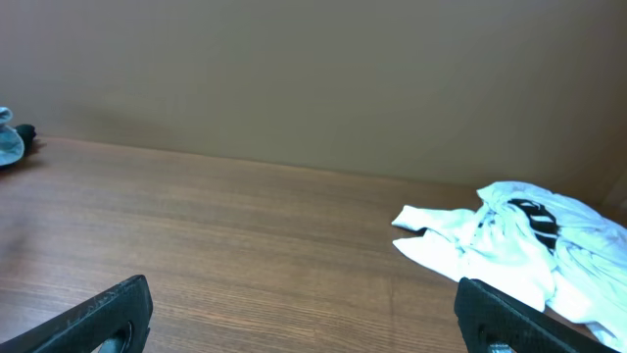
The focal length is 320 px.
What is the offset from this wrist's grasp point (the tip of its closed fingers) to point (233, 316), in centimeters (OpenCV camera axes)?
(-7.4, 10.1, 21.2)

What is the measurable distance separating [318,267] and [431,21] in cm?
41.0

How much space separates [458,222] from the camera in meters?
0.462

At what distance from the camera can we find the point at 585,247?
44.0 cm

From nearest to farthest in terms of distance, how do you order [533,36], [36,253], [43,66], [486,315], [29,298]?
1. [486,315]
2. [29,298]
3. [36,253]
4. [533,36]
5. [43,66]

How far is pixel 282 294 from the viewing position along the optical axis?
13.27 inches

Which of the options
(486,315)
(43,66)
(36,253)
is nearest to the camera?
(486,315)

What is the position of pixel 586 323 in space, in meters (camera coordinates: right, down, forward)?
(0.287, 0.153, 0.328)

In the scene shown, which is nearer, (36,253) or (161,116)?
(36,253)

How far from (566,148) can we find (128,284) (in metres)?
0.706

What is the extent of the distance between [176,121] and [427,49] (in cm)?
47.7

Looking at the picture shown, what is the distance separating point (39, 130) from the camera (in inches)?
26.43

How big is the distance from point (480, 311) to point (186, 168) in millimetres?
579

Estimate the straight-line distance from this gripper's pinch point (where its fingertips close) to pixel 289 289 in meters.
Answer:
0.265

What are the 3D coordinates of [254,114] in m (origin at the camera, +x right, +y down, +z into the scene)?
(-0.106, -0.116, 0.600)

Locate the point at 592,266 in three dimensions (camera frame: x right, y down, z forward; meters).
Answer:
(0.363, 0.116, 0.405)

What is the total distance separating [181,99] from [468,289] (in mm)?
615

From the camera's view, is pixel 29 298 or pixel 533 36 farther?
pixel 533 36

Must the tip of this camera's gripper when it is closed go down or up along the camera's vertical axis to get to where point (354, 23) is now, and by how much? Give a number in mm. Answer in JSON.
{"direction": "up", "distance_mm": 279}

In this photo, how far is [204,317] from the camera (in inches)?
11.91

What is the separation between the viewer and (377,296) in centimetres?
34.5

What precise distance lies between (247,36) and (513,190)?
538 mm

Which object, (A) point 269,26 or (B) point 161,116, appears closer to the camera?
(A) point 269,26

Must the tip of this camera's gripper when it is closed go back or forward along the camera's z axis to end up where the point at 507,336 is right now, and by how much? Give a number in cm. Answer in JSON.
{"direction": "back", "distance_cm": 2.2}

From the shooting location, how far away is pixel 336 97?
1.862ft

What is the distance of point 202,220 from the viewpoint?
44.6 centimetres

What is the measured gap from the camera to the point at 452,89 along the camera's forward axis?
1.771 ft
